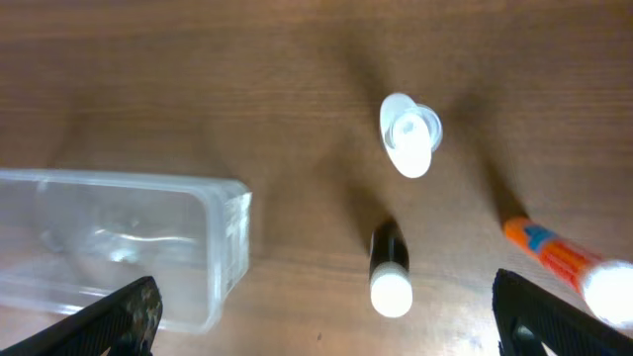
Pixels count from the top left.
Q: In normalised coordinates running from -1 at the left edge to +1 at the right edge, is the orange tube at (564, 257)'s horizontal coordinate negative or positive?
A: positive
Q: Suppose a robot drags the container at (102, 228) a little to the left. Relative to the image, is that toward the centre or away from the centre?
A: away from the centre
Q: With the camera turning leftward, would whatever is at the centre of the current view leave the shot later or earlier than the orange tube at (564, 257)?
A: later
